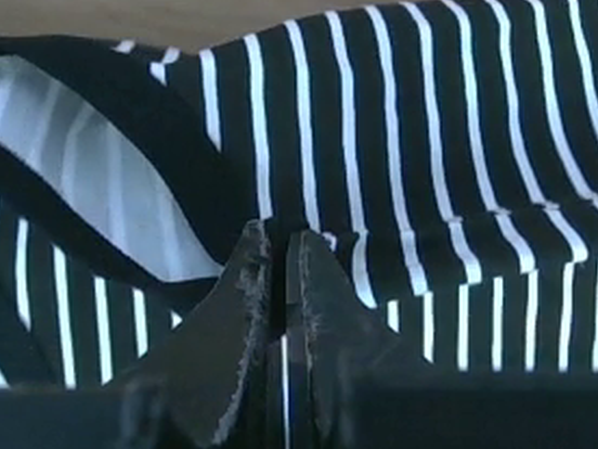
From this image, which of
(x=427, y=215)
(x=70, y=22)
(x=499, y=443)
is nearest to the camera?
(x=499, y=443)

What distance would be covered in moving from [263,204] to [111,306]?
4.8 centimetres

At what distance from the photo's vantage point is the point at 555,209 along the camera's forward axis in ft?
0.737

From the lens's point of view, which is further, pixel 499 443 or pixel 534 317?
pixel 534 317

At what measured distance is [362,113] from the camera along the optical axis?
8.40 inches

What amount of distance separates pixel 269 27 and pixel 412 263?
0.070 meters

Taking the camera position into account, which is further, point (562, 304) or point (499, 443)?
point (562, 304)

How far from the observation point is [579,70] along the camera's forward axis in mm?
213

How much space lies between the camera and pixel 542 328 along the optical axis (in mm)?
228

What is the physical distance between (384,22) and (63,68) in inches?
3.09

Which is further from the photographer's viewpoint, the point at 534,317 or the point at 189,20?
the point at 534,317

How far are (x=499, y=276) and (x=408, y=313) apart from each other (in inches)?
1.01

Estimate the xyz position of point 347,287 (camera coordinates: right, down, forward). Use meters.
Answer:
(0.007, 0.008, 0.116)

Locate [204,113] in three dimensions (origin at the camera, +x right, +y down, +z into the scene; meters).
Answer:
(-0.023, -0.028, 0.210)

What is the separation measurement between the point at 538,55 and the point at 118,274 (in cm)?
12.1

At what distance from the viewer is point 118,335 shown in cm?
22.7

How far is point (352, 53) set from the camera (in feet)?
0.680

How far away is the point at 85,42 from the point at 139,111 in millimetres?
21

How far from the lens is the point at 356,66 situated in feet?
0.684

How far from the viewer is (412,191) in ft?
0.728

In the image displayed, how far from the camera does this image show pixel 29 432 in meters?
0.034

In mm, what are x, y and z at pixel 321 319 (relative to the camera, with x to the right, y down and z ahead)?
(3, 11, 102)

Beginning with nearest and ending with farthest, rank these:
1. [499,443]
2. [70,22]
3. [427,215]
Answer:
[499,443], [70,22], [427,215]
